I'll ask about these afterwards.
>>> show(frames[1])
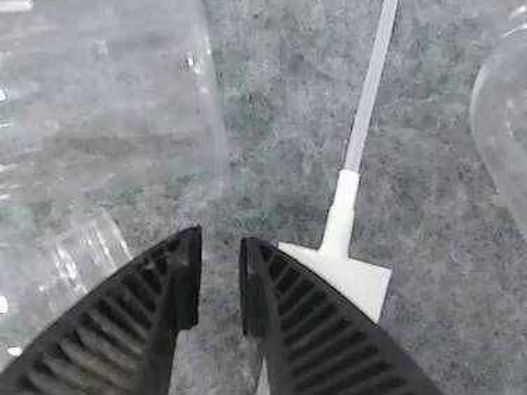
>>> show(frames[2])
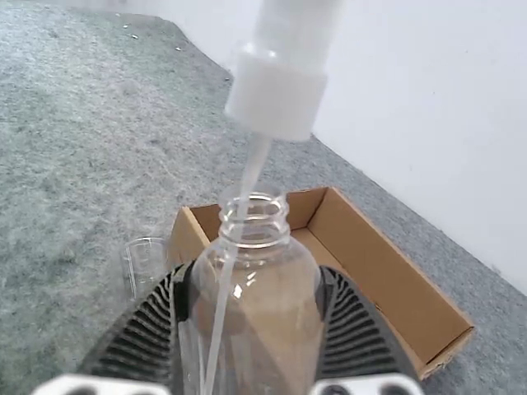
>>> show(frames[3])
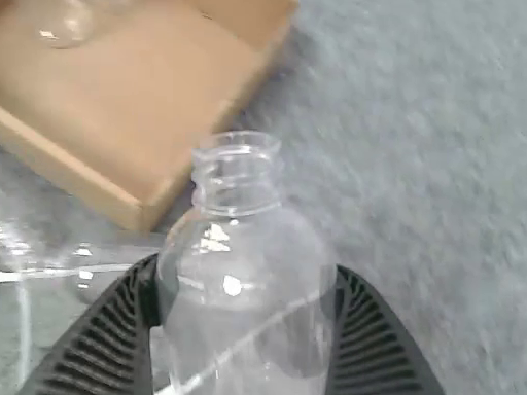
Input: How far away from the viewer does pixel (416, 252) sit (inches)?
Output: 11.4 inches
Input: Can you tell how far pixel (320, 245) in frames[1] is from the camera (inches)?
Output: 5.6 inches
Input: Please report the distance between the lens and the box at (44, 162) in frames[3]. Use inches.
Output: 9.2 inches
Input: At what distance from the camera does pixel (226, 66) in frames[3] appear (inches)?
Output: 12.4 inches
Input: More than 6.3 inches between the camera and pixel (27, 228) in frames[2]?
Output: Yes
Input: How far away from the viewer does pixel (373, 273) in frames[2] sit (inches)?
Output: 12.6 inches
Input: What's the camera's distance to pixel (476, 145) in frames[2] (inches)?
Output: 15.9 inches
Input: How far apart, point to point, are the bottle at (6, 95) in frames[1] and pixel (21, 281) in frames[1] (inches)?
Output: 1.6 inches
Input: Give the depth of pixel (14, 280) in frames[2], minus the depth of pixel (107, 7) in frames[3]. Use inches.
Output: -3.8 inches
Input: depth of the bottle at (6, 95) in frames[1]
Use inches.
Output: 5.6 inches
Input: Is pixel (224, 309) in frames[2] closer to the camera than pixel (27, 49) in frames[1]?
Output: Yes
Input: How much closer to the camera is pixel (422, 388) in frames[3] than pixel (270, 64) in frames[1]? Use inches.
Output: 2.3 inches
